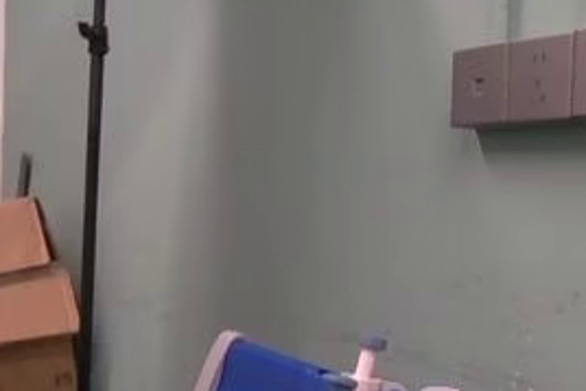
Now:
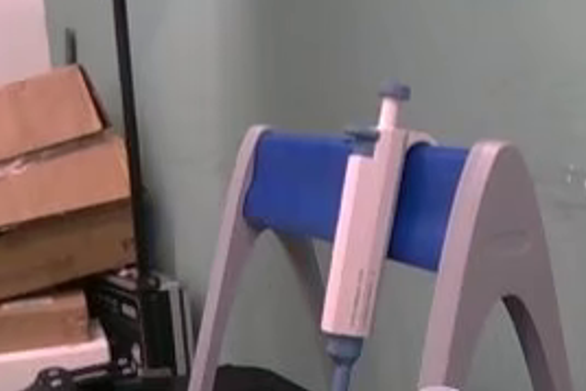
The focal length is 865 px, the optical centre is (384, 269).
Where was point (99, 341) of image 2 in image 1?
out of view
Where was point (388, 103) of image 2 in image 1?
[365, 355]
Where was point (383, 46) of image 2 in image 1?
[344, 232]
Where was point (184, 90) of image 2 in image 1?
[139, 236]
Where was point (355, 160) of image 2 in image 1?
out of view
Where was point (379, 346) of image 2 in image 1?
out of view
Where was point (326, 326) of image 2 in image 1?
out of view
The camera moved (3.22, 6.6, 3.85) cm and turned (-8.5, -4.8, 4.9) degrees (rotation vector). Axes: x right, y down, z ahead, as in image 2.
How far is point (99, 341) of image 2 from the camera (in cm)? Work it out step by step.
In image 1: out of view, so can't triangulate
Depth ~ 177.0 cm
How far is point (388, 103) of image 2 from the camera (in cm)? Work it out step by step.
In image 1: (365, 355)
Lens distortion: small
With the camera's turn undone = (365, 355) rotated by (8.5, 4.8, -4.9) degrees = (439, 225)
Parallax in y = 225 - 103 = 122 px
Pixels from centre = 225 - 269 = -44 px
Depth = (focal length * move down - pixels from centre * move ahead) / parallax = (865 * 6.6 - (-44) * 3.85) / 122 = (5709 - (-169.4)) / 122 = 5878.4 / 122 = 48.2 cm
